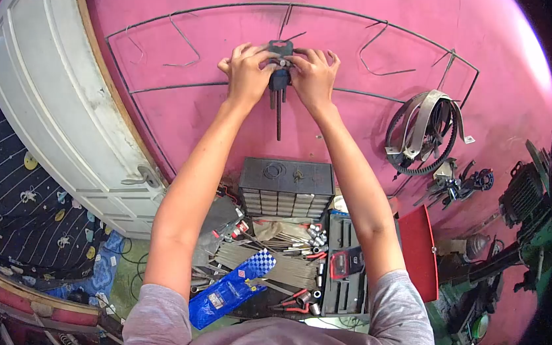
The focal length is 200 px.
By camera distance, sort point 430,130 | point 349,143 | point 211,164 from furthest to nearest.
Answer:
1. point 430,130
2. point 349,143
3. point 211,164

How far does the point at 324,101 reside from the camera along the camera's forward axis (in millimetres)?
370

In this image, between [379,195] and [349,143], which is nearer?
[379,195]

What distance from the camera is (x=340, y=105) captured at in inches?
21.20

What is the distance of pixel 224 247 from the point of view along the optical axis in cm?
66.1

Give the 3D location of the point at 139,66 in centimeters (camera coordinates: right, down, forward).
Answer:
(-37.6, -30.5, 42.0)

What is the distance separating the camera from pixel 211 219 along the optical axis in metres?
0.68

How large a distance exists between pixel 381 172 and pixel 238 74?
0.67 m

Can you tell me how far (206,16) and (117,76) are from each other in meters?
0.31

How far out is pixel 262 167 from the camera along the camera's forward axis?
64.6 centimetres

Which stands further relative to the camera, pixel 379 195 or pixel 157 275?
pixel 379 195

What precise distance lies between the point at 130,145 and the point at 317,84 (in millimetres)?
615

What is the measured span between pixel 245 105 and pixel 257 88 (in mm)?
42

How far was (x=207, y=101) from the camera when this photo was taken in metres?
0.54

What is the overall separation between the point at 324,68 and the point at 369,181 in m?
0.22

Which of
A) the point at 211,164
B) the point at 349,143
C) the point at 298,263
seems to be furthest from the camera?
the point at 298,263

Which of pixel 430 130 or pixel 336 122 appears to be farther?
pixel 430 130

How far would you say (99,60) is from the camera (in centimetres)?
30.9

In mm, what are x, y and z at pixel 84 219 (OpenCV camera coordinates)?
(-1498, 374, 1032)

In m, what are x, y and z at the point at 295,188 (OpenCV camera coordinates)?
(0.060, 0.048, 0.620)

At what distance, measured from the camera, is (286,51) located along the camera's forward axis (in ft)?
1.25

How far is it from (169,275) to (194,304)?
1.438 ft

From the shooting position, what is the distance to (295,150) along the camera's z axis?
68.6 centimetres
